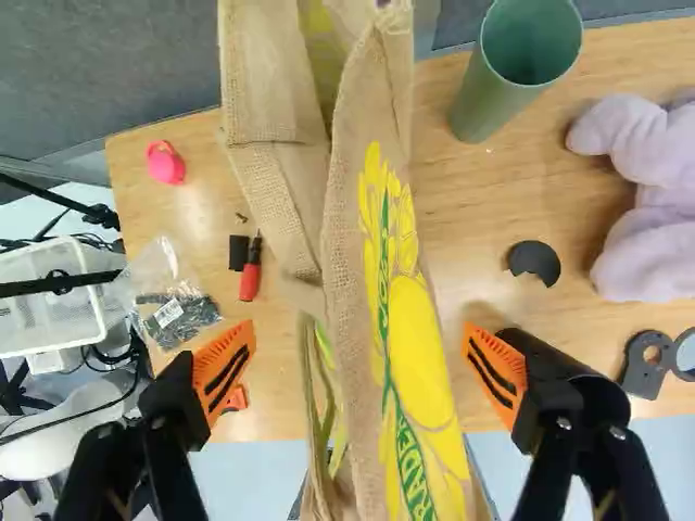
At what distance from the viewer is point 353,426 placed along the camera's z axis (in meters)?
0.133

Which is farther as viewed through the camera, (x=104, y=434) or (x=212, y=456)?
(x=212, y=456)

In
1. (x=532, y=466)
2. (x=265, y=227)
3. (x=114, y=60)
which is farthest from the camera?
(x=114, y=60)

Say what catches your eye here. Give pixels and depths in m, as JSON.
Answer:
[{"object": "red screwdriver", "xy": [250, 270], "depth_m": 0.434}, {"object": "green cup", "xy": [531, 49], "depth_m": 0.260}, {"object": "bag", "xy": [407, 357], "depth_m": 0.252}]

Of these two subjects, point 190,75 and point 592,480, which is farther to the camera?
point 190,75

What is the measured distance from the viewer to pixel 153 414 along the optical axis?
10.2 cm

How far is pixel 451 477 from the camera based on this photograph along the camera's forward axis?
0.831 ft

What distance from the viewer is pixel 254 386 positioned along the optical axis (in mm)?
484

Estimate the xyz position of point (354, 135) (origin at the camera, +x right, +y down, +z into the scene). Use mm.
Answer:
(0, -68, 129)

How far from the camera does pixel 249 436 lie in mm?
500

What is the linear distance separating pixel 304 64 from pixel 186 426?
0.209m

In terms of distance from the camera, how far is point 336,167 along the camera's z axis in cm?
11.4

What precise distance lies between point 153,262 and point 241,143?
44.7 cm

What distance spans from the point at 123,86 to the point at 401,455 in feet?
1.994

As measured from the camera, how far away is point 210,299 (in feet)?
1.547

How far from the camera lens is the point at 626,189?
0.365m

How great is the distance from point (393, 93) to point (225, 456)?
1.734 m

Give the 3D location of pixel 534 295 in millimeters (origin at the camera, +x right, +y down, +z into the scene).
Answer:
(278, 37, 400)
